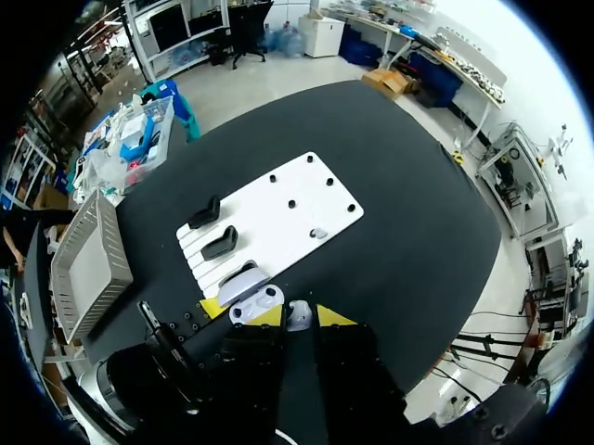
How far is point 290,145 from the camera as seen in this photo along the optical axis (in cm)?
37.5

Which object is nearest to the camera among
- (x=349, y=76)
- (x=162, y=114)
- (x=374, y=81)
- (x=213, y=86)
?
(x=162, y=114)

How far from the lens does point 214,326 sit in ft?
0.879

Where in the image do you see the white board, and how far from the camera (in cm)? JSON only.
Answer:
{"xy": [279, 218], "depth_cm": 31.8}

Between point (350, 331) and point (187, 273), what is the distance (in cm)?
30.2

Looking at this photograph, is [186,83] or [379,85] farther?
[186,83]

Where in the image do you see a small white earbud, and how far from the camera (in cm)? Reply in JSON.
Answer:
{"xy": [297, 318], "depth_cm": 11.1}

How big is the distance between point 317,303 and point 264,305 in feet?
0.522

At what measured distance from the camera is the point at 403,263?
315 mm

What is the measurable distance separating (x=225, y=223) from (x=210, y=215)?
3.2 centimetres

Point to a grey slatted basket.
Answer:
(88, 264)

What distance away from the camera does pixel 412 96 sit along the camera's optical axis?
169.7 centimetres

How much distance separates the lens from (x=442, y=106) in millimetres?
1686

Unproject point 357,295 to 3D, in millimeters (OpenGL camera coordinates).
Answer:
(91, -101, -296)

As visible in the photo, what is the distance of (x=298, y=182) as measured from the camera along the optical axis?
1.113 ft

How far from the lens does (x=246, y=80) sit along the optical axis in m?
1.604

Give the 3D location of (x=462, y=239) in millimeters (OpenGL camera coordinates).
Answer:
(371, -16, -337)

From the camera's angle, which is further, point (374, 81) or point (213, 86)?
point (213, 86)

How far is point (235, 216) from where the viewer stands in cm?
31.5

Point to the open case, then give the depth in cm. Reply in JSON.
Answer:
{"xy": [257, 302], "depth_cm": 15.0}

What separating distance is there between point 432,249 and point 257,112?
0.499m
